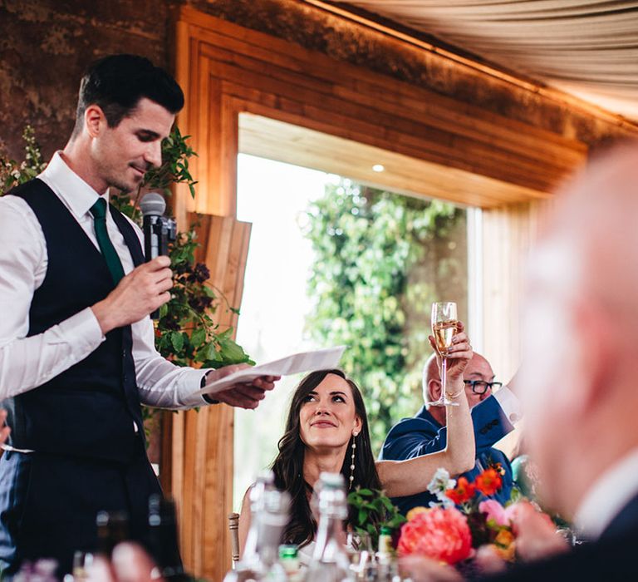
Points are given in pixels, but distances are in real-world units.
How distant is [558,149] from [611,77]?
0.79 meters

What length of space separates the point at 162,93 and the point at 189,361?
1.75 meters

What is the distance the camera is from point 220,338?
9.78 feet

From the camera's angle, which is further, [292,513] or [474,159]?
[474,159]

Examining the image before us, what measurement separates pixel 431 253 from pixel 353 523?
5560 mm

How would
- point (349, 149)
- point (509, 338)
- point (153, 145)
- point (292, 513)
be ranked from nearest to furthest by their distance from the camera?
point (153, 145), point (292, 513), point (349, 149), point (509, 338)

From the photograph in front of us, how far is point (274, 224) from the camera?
723 cm

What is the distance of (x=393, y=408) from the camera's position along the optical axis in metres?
7.55

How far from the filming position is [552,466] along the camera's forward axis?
24.8 inches

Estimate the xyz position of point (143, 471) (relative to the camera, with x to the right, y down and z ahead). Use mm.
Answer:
(-381, 392, 1969)

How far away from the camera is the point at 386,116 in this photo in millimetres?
5312

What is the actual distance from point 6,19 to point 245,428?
4492mm

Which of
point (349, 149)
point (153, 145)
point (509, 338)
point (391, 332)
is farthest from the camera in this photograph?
point (391, 332)

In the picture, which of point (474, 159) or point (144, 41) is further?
point (474, 159)

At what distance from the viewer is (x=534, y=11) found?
466 cm

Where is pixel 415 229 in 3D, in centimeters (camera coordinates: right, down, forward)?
(84, -54, 788)

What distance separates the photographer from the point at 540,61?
571 centimetres

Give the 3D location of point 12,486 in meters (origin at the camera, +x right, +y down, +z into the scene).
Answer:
(-0.61, 0.39, 1.80)

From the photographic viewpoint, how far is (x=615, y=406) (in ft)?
1.96

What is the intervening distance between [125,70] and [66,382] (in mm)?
750

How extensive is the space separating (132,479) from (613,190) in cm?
152

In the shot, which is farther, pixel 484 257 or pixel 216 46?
pixel 484 257

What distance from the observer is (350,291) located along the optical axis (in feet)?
25.7
